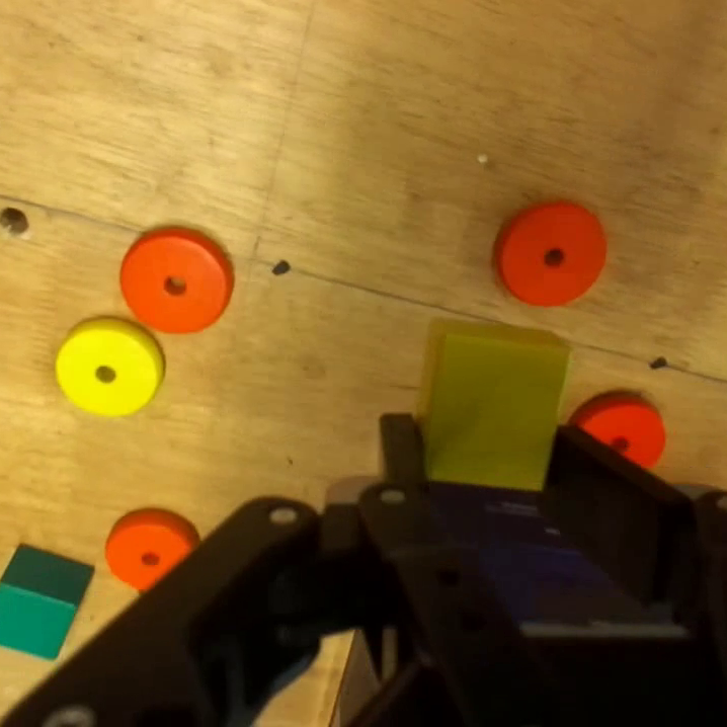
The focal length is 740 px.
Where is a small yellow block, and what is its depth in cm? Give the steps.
Location: (495, 364)
Edge pixels: (420, 396), (559, 414)
Size in pixels = sqrt((559 - 420)**2 + (414 - 396)**2) = 140 px
Actual size ~ 2.9 cm
Distance = focal length * actual size / size in pixels = 740 * 2.9 / 140 = 15.3 cm
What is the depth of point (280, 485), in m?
0.30
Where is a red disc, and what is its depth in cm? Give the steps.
Location: (617, 416)
Edge pixels: (591, 400), (664, 446)
Size in pixels = sqrt((664 - 591)**2 + (446 - 400)**2) = 86 px
Actual size ~ 3.5 cm
Distance = focal length * actual size / size in pixels = 740 * 3.5 / 86 = 30.1 cm
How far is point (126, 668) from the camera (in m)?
0.09
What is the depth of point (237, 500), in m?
0.30
